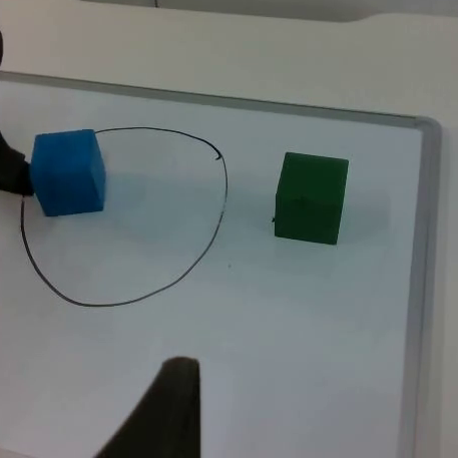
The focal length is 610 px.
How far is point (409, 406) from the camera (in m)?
0.387
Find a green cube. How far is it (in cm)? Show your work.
Position in the image: (311, 198)
Edge pixels: (304, 241), (315, 155)
Span in the image = sqrt((315 - 304)**2 + (241 - 155)**2) = 87 px
Actual span ~ 6.7 cm
Depth = focal length * actual span / span in the image = 610 * 6.7 / 87 = 47.0 cm
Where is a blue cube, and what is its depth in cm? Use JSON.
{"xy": [67, 171], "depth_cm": 47.6}
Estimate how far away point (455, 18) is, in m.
0.679
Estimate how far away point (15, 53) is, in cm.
68.9
